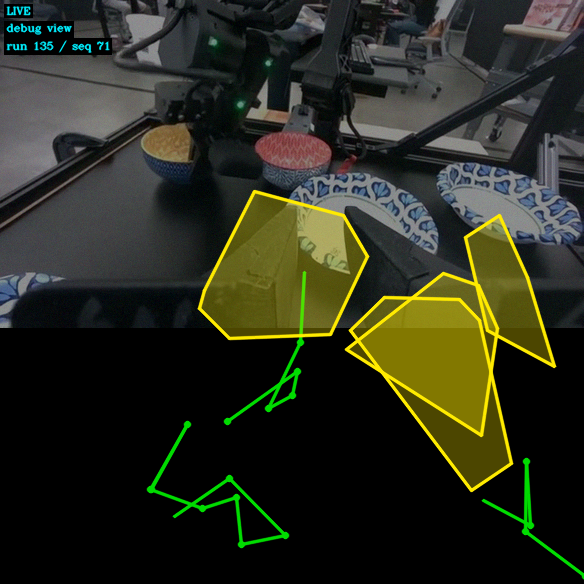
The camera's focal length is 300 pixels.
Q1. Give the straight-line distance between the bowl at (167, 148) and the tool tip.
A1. 42.7 cm

